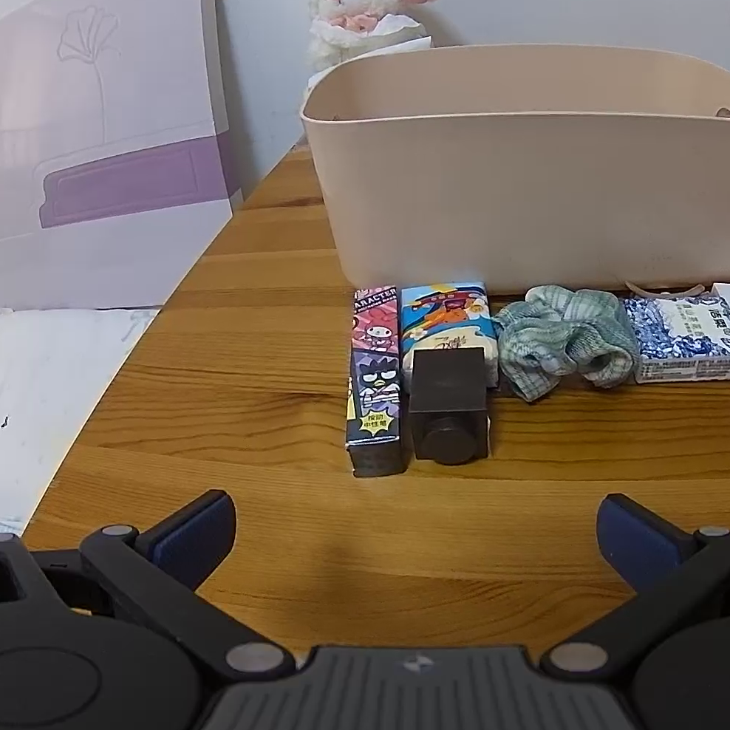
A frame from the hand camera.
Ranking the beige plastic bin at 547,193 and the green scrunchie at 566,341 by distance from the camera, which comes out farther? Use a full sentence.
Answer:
From the camera's viewpoint, the farther of the beige plastic bin at 547,193 and the green scrunchie at 566,341 is the beige plastic bin.
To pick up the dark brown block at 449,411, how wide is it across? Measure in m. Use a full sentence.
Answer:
The true width of the dark brown block at 449,411 is 0.033 m.
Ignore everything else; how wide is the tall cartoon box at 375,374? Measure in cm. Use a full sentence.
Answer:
The width across the tall cartoon box at 375,374 works out to 2.4 cm.
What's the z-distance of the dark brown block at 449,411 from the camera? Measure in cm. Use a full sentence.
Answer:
Measured from the camera, the dark brown block at 449,411 is 22.6 cm away.
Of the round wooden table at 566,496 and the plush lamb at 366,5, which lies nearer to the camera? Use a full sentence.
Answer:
For the round wooden table at 566,496 versus the plush lamb at 366,5, closer to the camera is the round wooden table.
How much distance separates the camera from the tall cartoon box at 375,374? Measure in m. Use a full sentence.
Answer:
The tall cartoon box at 375,374 appears at a camera distance of 0.258 m.
